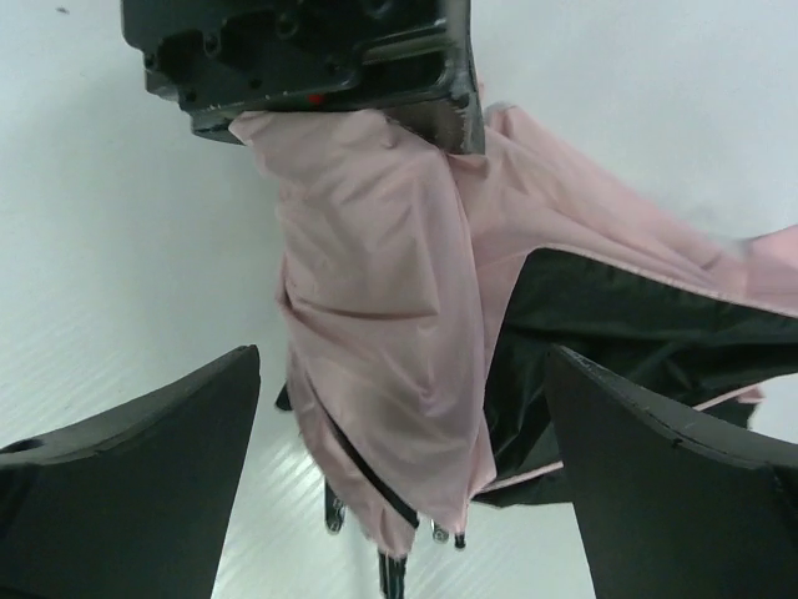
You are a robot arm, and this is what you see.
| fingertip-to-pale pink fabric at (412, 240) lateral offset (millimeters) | right: 4 |
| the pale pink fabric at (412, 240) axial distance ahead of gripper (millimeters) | 22 |
